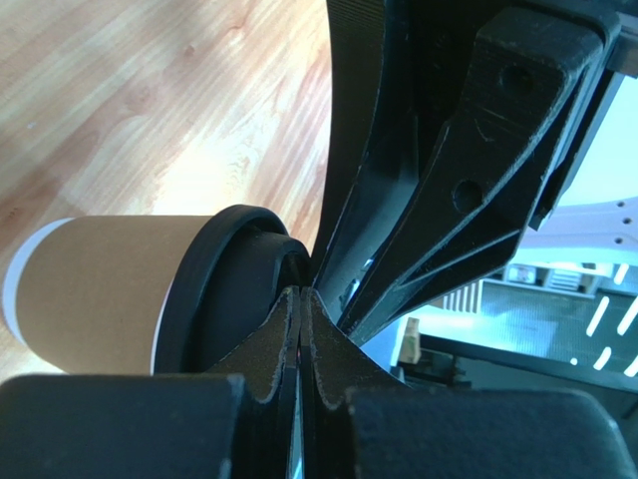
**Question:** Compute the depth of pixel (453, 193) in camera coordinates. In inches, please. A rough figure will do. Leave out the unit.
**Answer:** 5

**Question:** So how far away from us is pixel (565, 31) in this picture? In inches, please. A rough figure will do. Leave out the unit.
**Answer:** 4

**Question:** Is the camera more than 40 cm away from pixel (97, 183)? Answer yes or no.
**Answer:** no

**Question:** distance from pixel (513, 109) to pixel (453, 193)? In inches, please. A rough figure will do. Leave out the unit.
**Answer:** 1

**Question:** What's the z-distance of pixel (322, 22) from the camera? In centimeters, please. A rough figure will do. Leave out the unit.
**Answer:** 41

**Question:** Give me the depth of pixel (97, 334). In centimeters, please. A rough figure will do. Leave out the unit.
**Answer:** 14

